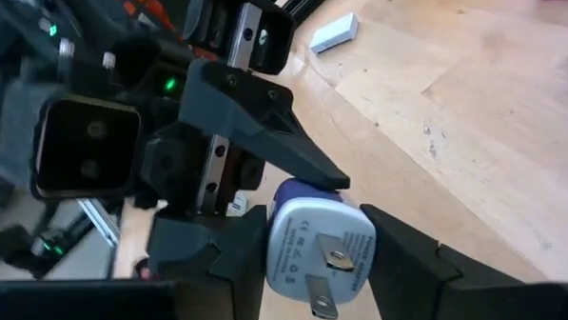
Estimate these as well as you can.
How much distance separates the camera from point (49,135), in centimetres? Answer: 11.9 centimetres
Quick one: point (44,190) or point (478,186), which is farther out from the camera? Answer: point (478,186)
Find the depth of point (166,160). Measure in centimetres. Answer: 15.2 centimetres
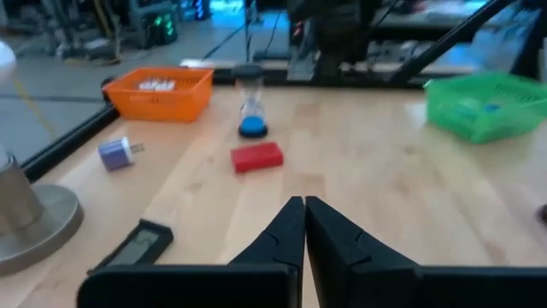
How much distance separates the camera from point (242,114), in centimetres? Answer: 40.0 centimetres
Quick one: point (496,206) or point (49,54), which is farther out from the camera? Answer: point (49,54)
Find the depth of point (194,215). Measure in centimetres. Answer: 28.3 centimetres
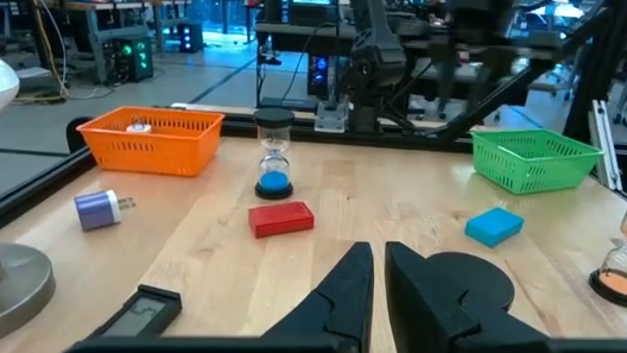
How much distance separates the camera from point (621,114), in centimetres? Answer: 334.2 centimetres
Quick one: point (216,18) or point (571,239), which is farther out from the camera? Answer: point (216,18)
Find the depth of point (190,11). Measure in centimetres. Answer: 440.6 centimetres
